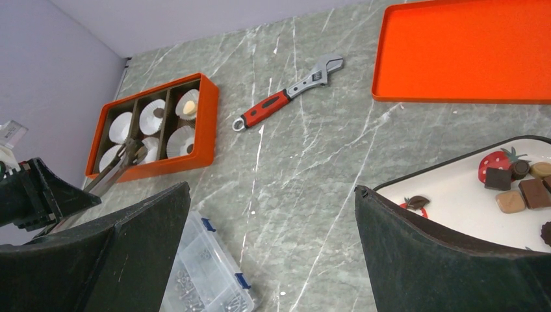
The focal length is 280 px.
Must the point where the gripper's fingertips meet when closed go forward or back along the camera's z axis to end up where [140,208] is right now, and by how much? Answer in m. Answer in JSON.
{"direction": "back", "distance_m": 0.046}

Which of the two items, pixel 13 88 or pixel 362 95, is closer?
pixel 362 95

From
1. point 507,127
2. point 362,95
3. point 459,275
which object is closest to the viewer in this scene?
point 459,275

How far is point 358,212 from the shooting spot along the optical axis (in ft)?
0.466

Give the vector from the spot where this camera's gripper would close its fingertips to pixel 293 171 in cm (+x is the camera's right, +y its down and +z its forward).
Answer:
(2.8, 1.2, 35.6)

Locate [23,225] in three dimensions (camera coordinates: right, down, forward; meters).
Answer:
(-0.379, 0.104, 0.411)

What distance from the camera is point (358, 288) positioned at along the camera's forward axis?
400mm

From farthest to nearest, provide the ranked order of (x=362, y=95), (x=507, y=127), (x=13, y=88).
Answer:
(x=13, y=88)
(x=362, y=95)
(x=507, y=127)

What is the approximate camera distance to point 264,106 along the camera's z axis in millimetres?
565

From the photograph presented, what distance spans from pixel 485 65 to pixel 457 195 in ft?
0.708

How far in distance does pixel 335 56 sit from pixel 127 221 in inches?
20.73

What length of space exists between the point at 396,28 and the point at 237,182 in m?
0.417

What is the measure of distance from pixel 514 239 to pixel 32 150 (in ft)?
3.159

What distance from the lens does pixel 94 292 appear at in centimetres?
7.4

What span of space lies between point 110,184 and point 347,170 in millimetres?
438

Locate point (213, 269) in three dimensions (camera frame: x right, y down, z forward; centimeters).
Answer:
(-11.1, 18.8, 46.2)

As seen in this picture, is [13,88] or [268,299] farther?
[13,88]

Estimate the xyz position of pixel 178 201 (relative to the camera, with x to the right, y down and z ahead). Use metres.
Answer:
(-0.048, 0.022, 0.133)

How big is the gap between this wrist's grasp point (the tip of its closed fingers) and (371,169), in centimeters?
33.8

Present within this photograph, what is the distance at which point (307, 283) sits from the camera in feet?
1.409

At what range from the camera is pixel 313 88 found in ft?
1.807

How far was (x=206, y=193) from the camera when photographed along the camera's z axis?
56.4cm

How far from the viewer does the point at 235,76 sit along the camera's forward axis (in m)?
0.649

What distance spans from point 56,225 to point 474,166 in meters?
0.622

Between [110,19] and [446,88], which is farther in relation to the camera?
[110,19]

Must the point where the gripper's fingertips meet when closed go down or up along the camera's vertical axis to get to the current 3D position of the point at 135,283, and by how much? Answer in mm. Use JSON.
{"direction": "down", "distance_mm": 25}

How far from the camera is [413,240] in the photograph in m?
0.082
